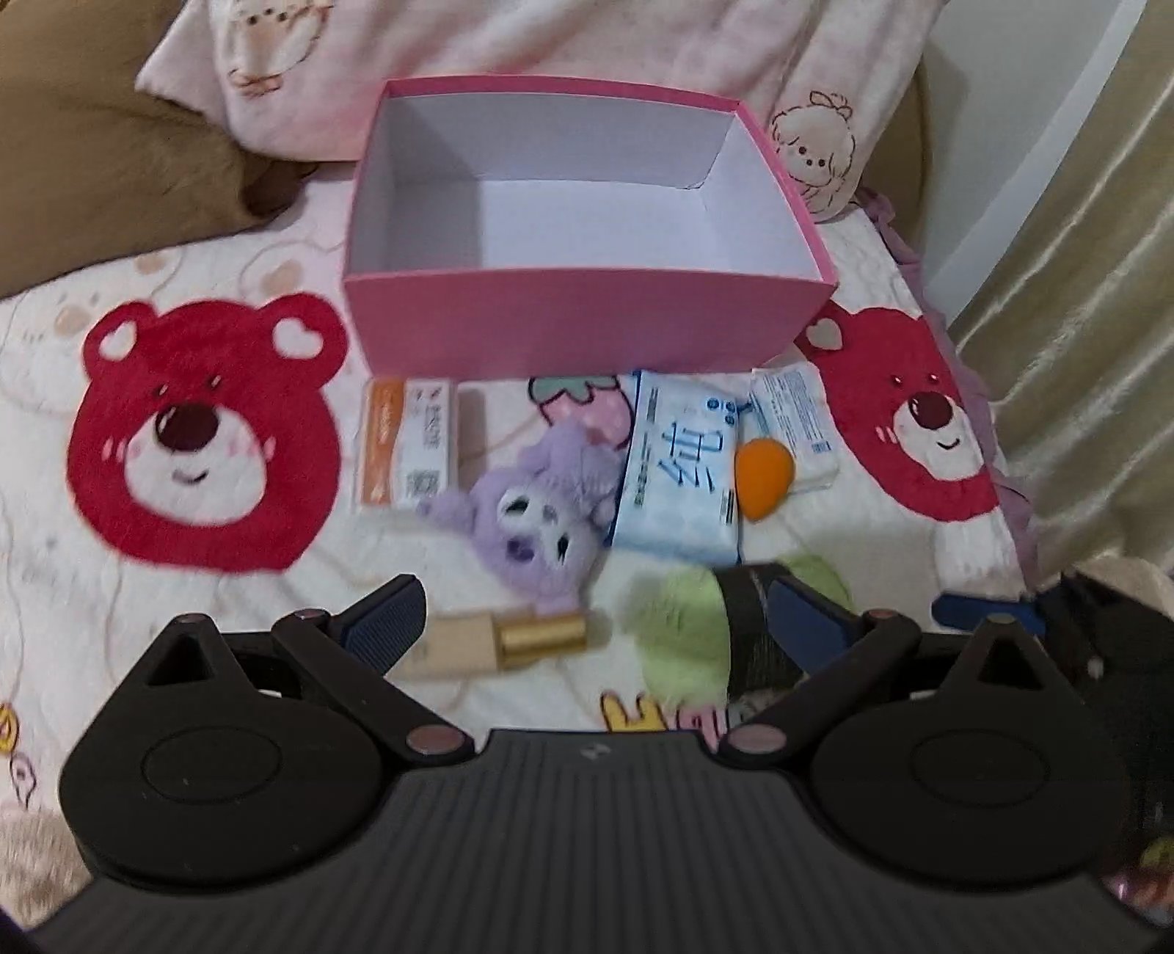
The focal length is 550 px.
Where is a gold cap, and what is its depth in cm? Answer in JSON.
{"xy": [527, 641], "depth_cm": 26.5}
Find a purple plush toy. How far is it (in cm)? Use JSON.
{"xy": [536, 518], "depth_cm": 27.7}
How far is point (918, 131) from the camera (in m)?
0.542
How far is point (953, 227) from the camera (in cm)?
77.0
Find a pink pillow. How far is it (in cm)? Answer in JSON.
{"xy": [291, 74], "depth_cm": 28.3}
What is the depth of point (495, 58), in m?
0.330
